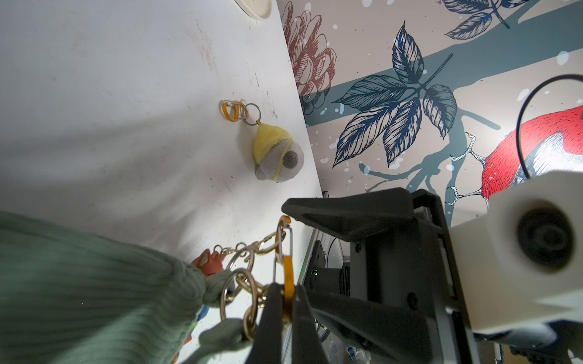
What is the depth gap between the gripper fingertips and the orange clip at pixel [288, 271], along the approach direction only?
10 millimeters.
